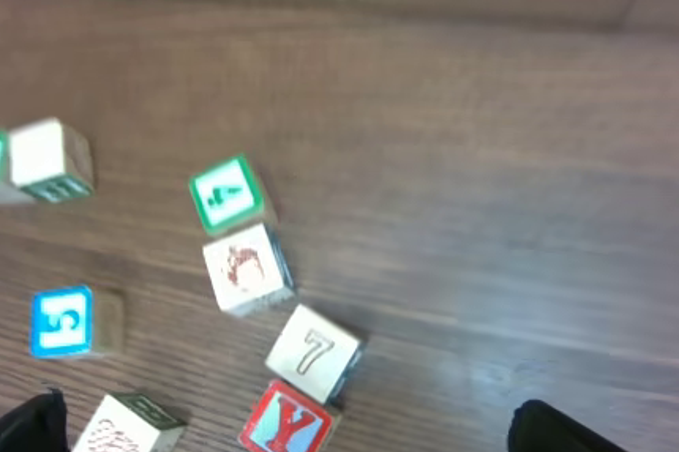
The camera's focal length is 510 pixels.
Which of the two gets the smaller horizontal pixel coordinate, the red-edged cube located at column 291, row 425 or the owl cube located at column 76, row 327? the owl cube
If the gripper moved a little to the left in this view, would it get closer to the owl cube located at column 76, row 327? yes
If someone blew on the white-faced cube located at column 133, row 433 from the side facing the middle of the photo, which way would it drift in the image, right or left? left
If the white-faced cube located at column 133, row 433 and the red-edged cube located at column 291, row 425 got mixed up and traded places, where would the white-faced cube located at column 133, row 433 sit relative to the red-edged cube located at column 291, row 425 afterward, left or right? right
